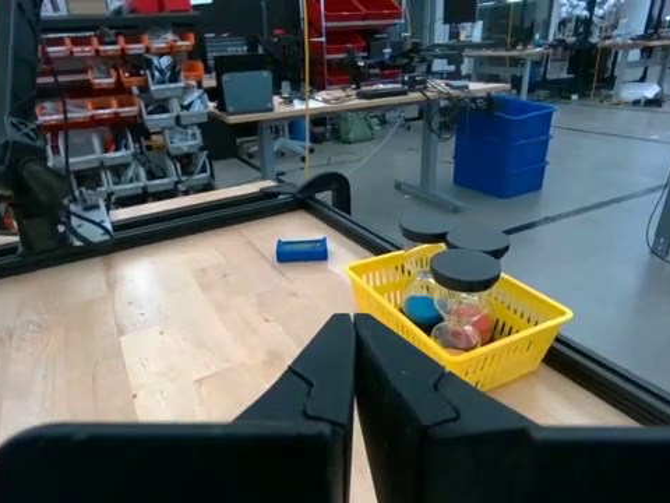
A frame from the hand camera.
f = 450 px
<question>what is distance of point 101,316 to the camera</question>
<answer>about 0.45 metres</answer>
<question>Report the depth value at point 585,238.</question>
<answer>about 2.49 metres</answer>
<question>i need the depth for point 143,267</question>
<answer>about 0.55 metres</answer>
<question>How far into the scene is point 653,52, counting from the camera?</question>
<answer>about 5.44 metres</answer>
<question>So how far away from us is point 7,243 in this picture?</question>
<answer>about 0.57 metres</answer>
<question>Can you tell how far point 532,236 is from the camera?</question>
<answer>about 2.53 metres</answer>
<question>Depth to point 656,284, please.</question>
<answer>about 2.06 metres</answer>
